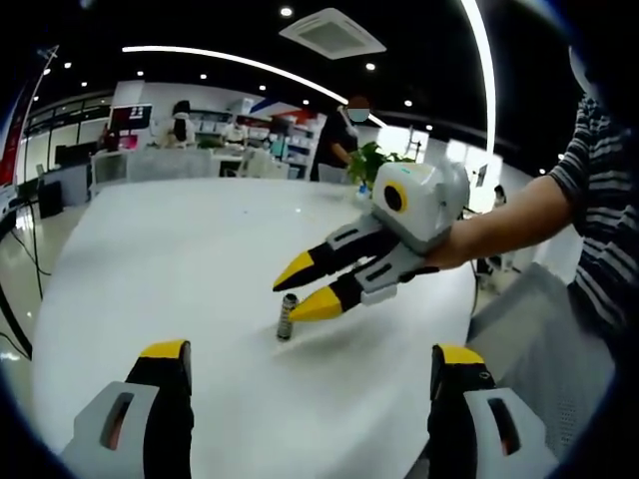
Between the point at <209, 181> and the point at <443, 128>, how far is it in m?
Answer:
Approximately 5.04 m.
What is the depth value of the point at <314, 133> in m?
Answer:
Approximately 5.07 m.
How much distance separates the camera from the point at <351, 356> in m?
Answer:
Estimated at 0.21 m.
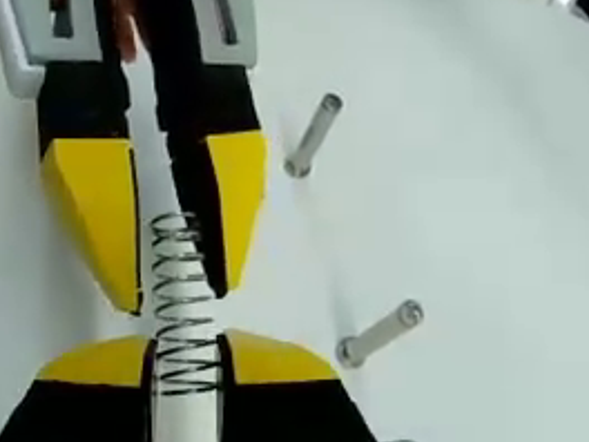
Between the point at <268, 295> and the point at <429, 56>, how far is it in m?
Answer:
Approximately 0.31 m.
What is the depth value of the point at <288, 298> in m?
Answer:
Approximately 0.24 m.
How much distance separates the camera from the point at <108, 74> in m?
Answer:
Estimated at 0.12 m.
